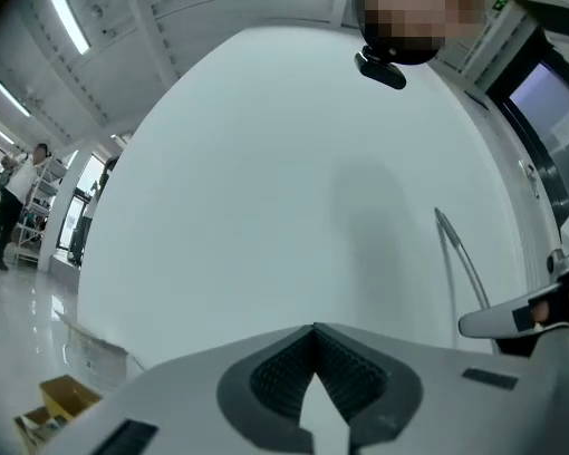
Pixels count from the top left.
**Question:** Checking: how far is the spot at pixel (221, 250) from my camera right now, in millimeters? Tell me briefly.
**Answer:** The estimated depth of the spot at pixel (221, 250) from the camera is 310 mm.

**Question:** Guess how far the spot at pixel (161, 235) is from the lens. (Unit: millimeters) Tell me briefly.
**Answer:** Measured from the camera, the spot at pixel (161, 235) is 327 mm away.

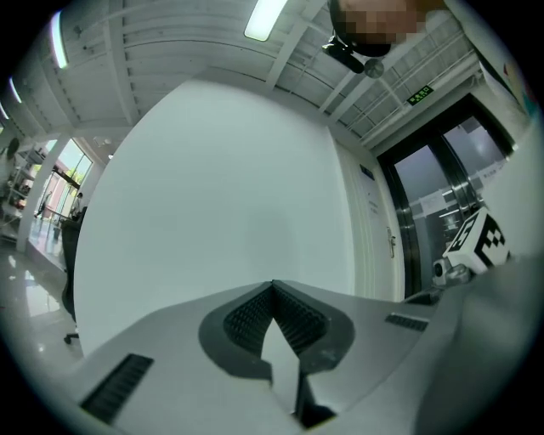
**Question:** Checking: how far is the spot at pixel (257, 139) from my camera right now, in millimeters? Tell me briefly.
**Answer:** The estimated depth of the spot at pixel (257, 139) from the camera is 750 mm.

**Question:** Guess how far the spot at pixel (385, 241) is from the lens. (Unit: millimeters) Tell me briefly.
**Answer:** Measured from the camera, the spot at pixel (385, 241) is 1115 mm away.

